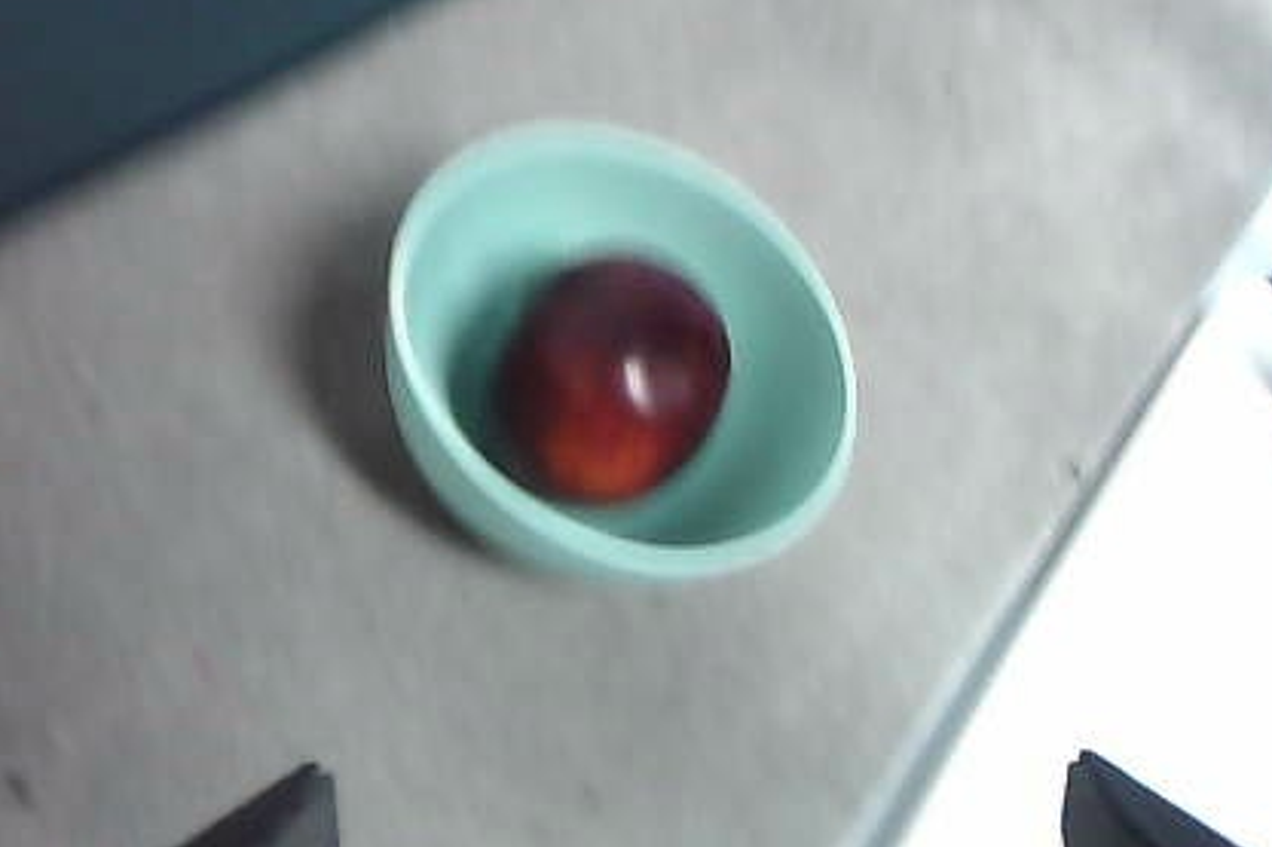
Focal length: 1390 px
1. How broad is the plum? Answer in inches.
2 inches.
